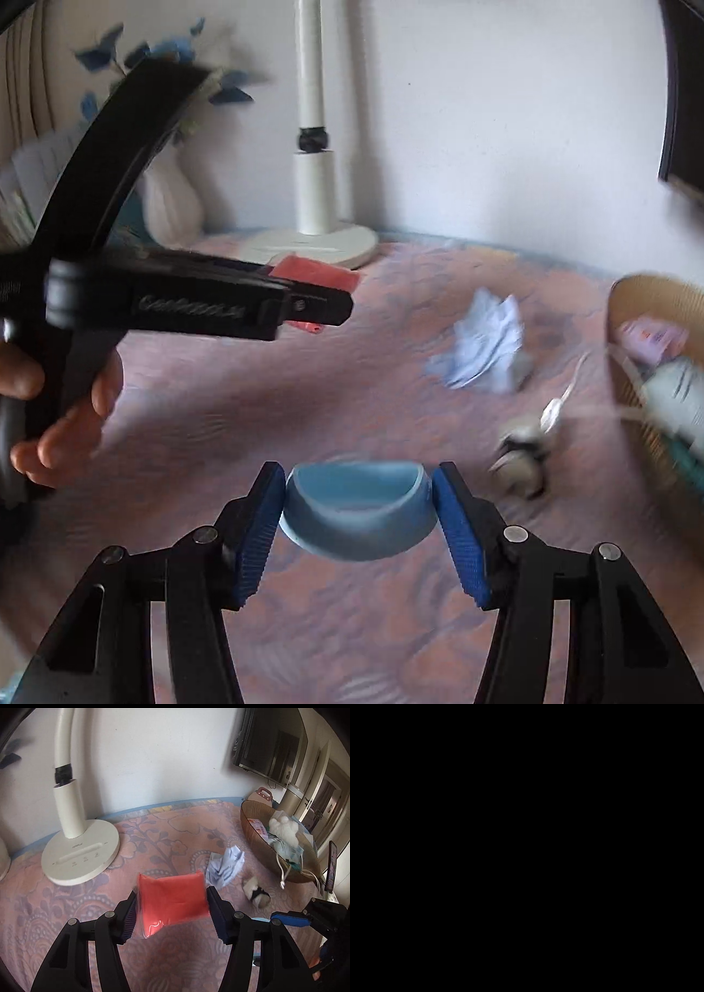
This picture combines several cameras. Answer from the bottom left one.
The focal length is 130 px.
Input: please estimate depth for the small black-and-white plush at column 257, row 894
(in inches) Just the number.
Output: 6.8
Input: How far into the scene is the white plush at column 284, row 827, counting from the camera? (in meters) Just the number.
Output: 0.222
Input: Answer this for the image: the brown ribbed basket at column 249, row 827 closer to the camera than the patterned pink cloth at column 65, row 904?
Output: no
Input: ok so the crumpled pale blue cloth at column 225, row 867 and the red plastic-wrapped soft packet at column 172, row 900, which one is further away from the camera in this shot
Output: crumpled pale blue cloth
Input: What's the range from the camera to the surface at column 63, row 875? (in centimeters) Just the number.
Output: 14.1
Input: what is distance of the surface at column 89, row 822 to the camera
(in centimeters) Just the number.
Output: 23.2
